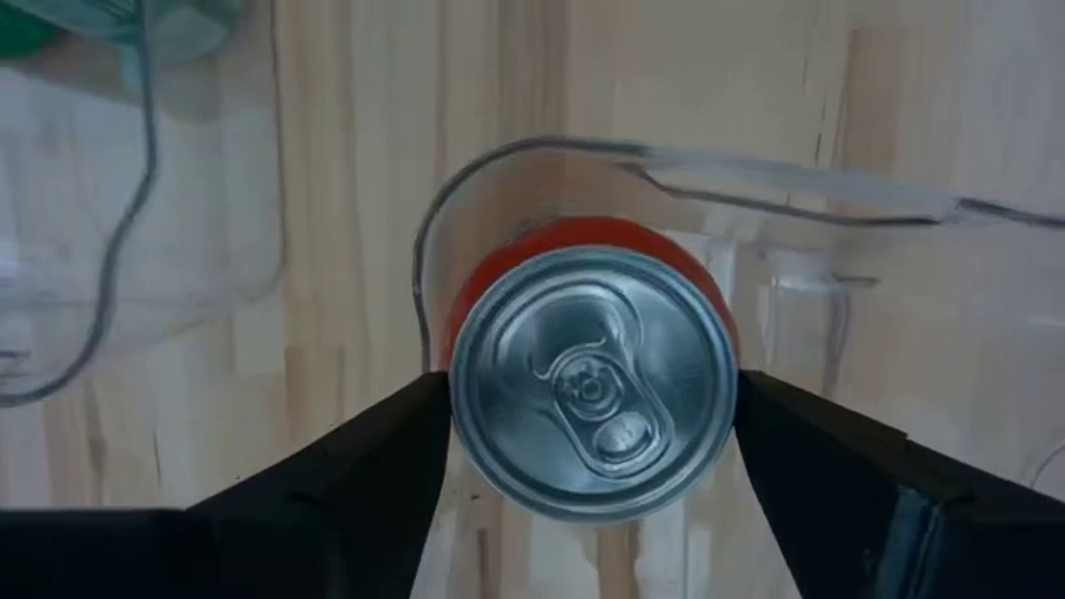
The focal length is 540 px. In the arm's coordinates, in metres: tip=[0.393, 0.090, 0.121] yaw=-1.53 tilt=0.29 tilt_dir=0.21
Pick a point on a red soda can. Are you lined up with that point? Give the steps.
Red soda can: pixel (594, 381)
Where the gripper would land: (586, 399)
Gap right in the picture ~ 0.001 m
Gap up in the picture ~ 0.004 m
Picture right, in the arm's axes = (cos(yaw), sin(yaw)) = (cos(-1.53), sin(-1.53)) = (0.041, -0.999)
Picture up, in the arm's axes = (-sin(yaw), cos(yaw)) = (0.999, 0.041)
Move = gap right * picture right + gap up * picture up = 0.001 * (0.041, -0.999) + 0.004 * (0.999, 0.041) = (0.004, -0.001) m
New position = tip + move = (0.393, 0.090) + (0.004, -0.001) = (0.397, 0.089) m
Length of the move = sqrt(0.004**2 + (-0.001)**2) = 0.004 m
Lined up (within 0.02 m)? 0.004 < 0.02, so yes
